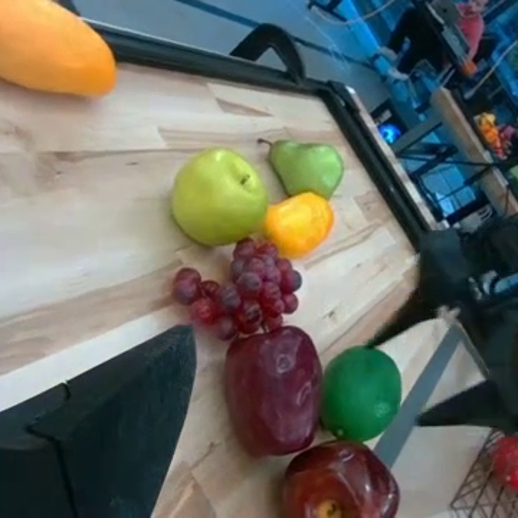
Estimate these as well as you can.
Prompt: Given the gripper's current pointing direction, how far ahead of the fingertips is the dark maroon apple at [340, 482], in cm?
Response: 12.9 cm

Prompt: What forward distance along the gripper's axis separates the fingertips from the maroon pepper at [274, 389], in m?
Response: 0.157 m

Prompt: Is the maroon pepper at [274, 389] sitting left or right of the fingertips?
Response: left

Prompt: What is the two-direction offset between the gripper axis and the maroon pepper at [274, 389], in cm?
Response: left: 3.3 cm / down: 12.2 cm

